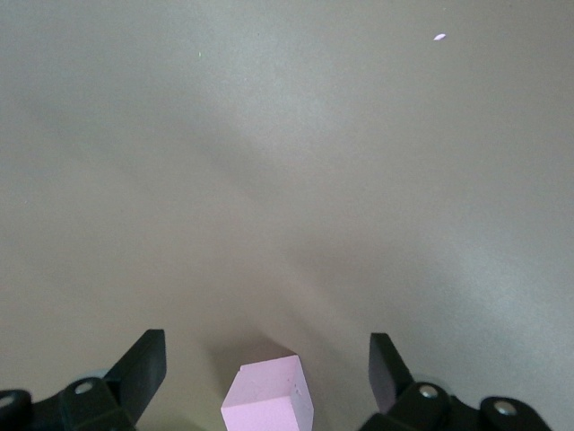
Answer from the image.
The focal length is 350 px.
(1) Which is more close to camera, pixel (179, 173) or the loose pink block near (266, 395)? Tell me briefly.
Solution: That would be the loose pink block near (266, 395).
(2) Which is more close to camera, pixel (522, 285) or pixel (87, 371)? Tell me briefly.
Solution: That would be pixel (522, 285).
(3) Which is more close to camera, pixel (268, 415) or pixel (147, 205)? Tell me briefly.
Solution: That would be pixel (268, 415).
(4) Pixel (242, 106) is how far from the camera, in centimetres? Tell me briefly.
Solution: The depth is 31.6 centimeters.
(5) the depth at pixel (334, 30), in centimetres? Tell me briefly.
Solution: Estimated at 29.9 centimeters.
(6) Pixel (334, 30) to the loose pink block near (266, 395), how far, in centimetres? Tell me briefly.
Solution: ~31.4 centimeters
